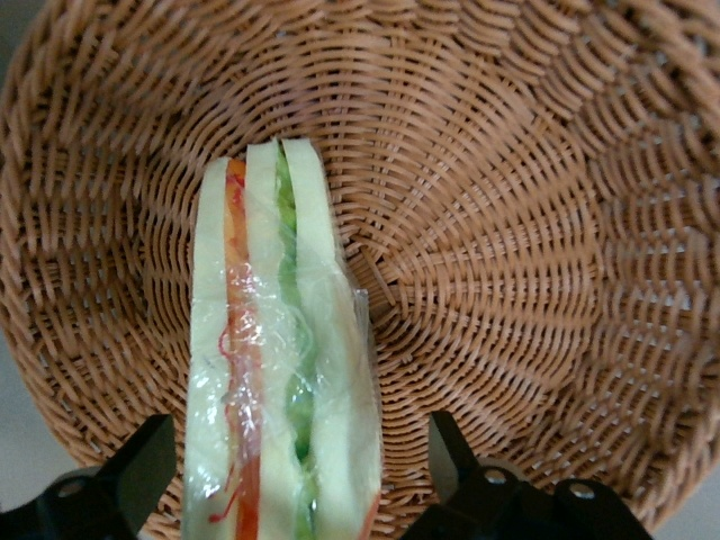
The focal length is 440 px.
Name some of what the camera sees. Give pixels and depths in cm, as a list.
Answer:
- sandwich (282, 371): 12.4 cm

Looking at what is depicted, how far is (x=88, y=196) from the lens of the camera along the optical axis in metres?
0.189

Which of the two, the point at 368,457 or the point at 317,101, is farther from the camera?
the point at 317,101

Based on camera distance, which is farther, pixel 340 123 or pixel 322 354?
pixel 340 123

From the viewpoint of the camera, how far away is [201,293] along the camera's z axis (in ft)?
0.470

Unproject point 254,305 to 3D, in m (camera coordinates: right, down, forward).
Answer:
(-0.033, 0.009, 0.135)

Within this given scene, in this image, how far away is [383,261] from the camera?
0.194 m

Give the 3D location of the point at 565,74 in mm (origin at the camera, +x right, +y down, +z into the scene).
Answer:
(73, -72, 156)

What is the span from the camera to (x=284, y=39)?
176 mm

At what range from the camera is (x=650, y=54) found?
0.133m

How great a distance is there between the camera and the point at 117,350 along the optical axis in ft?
0.693

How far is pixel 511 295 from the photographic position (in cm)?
19.0

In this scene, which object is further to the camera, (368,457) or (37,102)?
(37,102)

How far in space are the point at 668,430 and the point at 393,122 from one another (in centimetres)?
15.9

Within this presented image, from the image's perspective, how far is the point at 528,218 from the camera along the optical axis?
7.17 inches

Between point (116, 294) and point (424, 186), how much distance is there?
0.156 m

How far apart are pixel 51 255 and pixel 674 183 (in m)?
0.245

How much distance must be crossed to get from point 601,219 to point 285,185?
129mm
